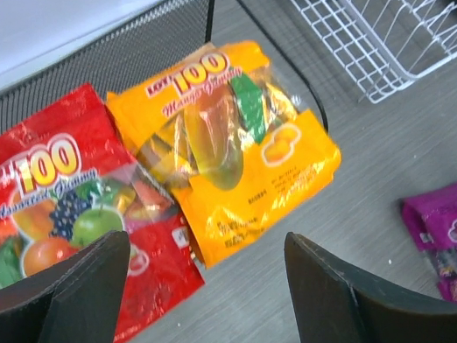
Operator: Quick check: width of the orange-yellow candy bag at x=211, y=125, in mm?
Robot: 117 mm
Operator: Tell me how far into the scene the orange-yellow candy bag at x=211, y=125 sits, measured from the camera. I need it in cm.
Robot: 25.5 cm
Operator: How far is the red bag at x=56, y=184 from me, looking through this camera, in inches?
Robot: 9.6 in
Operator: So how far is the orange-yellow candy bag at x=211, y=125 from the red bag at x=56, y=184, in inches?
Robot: 4.7 in
